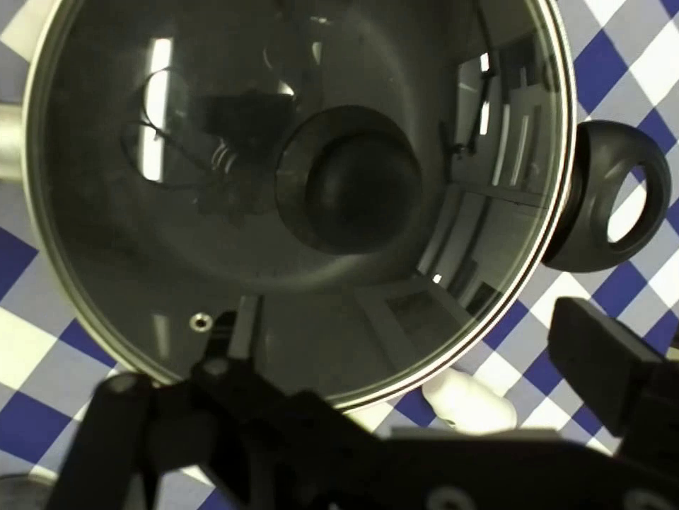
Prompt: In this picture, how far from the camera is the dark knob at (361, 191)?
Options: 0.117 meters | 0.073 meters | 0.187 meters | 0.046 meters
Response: 0.187 meters

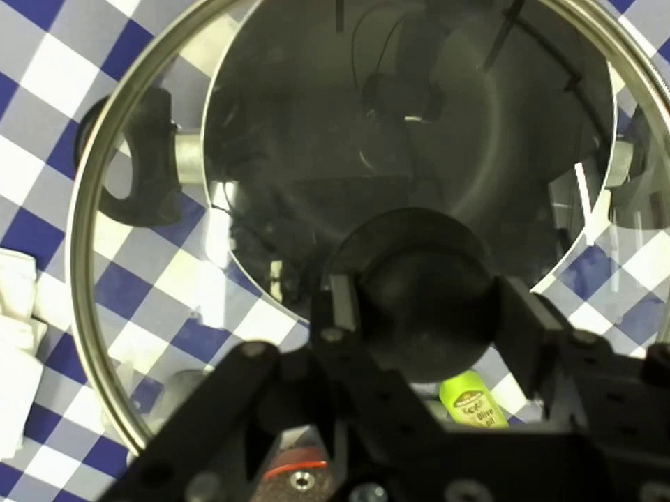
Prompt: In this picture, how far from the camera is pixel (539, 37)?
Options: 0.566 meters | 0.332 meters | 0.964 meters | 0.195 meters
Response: 0.195 meters

